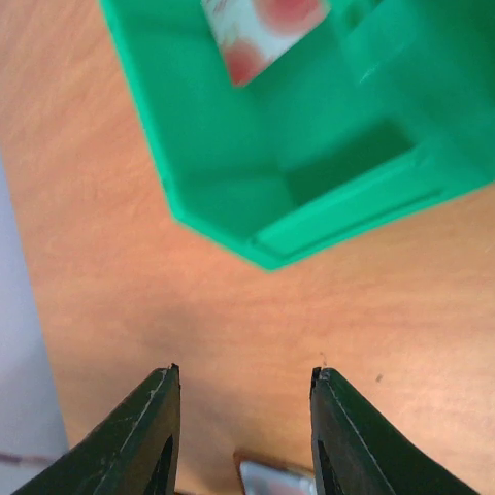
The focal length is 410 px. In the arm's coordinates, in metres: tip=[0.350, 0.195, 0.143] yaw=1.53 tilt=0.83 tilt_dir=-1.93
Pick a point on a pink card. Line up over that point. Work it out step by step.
Pink card: at (256, 31)
Spot straight below the gripper: (453, 276)
Offset right in the image ≈ -0.104 m
Offset up in the image ≈ 0.119 m
Image right, in the arm's axes = (cos(yaw), sin(yaw)) = (cos(1.53), sin(1.53)) = (0.041, 0.999)
Image up, in the arm's axes = (-sin(yaw), cos(yaw)) = (-0.999, 0.041)
Move = offset right · image right + offset up · image up = -0.104 · (0.041, 0.999) + 0.119 · (-0.999, 0.041) = (-0.123, -0.099) m
New position = tip + move = (0.350, 0.195) + (-0.123, -0.099) = (0.227, 0.096) m
Length of the move = √((-0.123)² + (-0.099)²) = 0.158 m
Lined up to begin with (within 0.02 m)? 0.158 ≥ 0.02, so no
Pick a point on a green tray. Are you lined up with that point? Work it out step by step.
Green tray: at (408, 103)
Spot straight below the gripper: (453, 276)
Offset right in the image ≈ 0.003 m
Offset up in the image ≈ 0.069 m
Image right, in the arm's axes = (cos(yaw), sin(yaw)) = (cos(1.53), sin(1.53)) = (0.041, 0.999)
Image up, in the arm's axes = (-sin(yaw), cos(yaw)) = (-0.999, 0.041)
Move = offset right · image right + offset up · image up = 0.003 · (0.041, 0.999) + 0.069 · (-0.999, 0.041) = (-0.069, 0.006) m
New position = tip + move = (0.350, 0.195) + (-0.069, 0.006) = (0.281, 0.201) m
Length of the move = √((-0.069)² + 0.006²) = 0.069 m
Lined up (within 0.02 m)? 0.069 ≥ 0.02, so no
